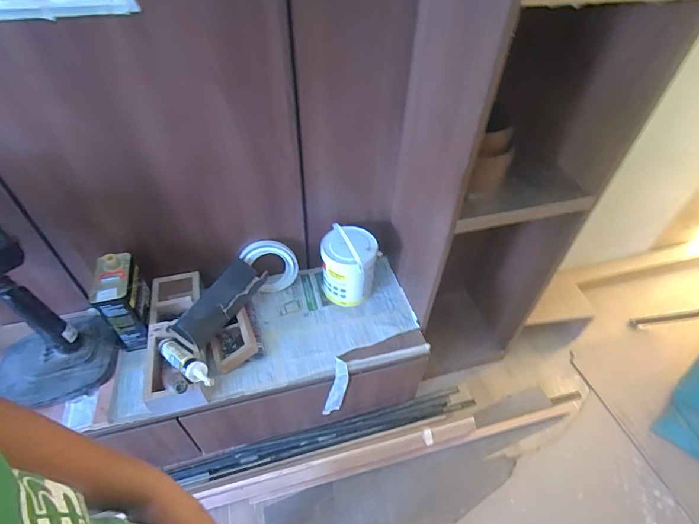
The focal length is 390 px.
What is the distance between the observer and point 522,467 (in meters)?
1.292

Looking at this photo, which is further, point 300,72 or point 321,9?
point 300,72

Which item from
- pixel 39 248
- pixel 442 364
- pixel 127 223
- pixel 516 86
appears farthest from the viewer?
pixel 442 364

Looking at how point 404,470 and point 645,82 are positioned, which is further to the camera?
point 404,470

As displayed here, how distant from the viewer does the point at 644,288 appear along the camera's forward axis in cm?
175.0

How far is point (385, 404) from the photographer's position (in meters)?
1.439

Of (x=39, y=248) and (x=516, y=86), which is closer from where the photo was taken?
(x=516, y=86)

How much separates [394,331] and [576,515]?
2.621 feet

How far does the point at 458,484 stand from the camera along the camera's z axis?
4.114 ft

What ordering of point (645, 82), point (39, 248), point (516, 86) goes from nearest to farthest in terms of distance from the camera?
point (645, 82), point (516, 86), point (39, 248)

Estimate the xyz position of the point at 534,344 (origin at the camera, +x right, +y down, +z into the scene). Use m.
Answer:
(0.763, 0.338, 1.594)

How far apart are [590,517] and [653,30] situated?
1323 mm

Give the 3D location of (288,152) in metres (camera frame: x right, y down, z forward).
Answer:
(-0.190, -0.342, 1.209)

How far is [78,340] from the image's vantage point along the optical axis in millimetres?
1074

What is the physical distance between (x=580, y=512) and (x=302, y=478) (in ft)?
2.856

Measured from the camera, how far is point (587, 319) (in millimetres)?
1538

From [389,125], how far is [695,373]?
1.336m

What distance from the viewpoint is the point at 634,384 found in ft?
4.811

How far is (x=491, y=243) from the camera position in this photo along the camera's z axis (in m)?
1.475

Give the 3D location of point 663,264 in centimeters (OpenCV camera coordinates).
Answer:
(146.9, 1.2, 181.0)

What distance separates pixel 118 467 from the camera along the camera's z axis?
1.396 ft

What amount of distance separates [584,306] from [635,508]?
67.8 cm

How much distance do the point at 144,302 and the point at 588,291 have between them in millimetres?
1814
